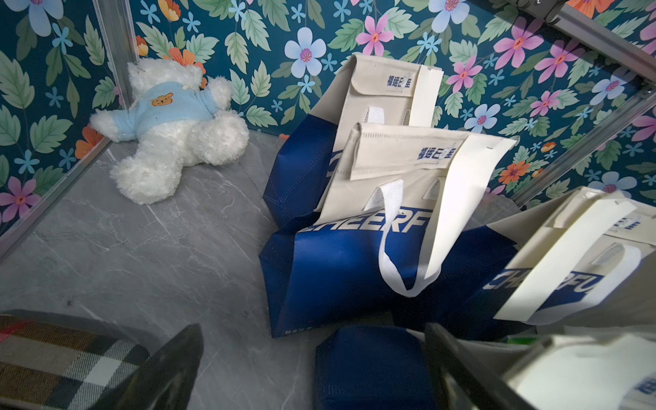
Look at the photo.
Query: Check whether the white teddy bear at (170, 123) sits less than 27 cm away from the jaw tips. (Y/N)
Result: N
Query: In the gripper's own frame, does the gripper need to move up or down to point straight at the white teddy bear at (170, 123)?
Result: up
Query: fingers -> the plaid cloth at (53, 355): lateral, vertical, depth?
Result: left 22.5 cm / down 10.6 cm / forward 5.9 cm
